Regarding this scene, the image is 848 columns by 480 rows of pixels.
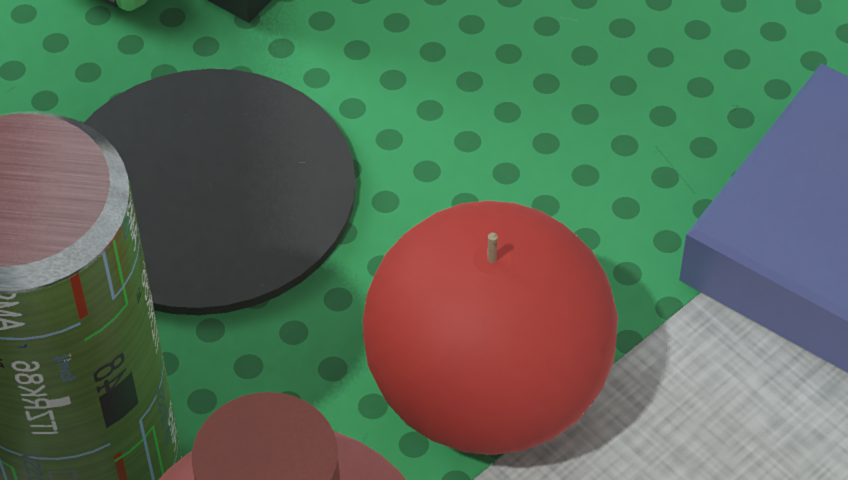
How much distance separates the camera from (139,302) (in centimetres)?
52.1

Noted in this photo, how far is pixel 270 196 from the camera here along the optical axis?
2.155 ft

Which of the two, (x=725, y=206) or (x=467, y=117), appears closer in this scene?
(x=725, y=206)

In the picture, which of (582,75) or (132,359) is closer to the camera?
(132,359)

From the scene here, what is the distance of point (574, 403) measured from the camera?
0.57m

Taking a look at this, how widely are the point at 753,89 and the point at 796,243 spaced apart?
0.09m

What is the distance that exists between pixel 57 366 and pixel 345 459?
8.5 centimetres

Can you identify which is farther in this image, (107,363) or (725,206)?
(725,206)

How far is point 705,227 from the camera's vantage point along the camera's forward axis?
0.62 meters

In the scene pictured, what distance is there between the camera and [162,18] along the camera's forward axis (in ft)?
2.32

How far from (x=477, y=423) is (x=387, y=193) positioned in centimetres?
11.6

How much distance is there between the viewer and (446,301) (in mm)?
562

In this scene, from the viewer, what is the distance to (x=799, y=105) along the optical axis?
64.7 centimetres

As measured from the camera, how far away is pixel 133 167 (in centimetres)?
66.4

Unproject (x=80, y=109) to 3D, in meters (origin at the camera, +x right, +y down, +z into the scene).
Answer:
(-0.110, -0.042, 0.683)

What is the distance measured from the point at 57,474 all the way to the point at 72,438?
1.8 cm

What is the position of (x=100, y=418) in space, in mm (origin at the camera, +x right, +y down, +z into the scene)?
(-81, 45, 534)

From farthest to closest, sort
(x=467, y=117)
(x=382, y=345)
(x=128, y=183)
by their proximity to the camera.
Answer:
(x=467, y=117), (x=382, y=345), (x=128, y=183)

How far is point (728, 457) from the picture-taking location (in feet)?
1.99

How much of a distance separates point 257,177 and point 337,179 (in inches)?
0.98

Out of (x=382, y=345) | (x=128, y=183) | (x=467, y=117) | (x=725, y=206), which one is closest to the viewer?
(x=128, y=183)

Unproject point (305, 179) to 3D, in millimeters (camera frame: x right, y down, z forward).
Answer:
(-37, -19, 661)
